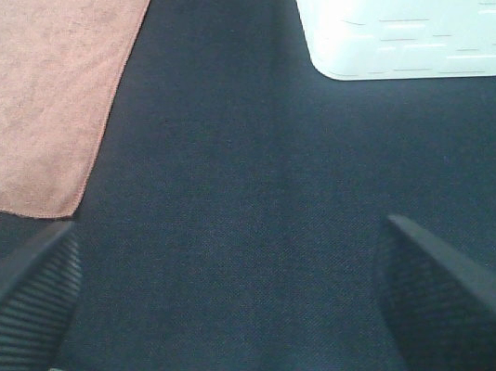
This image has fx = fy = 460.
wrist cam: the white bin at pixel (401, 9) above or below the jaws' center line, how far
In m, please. up 0.030 m
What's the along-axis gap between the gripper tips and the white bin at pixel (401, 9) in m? 0.288 m
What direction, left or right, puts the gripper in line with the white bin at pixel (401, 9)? right
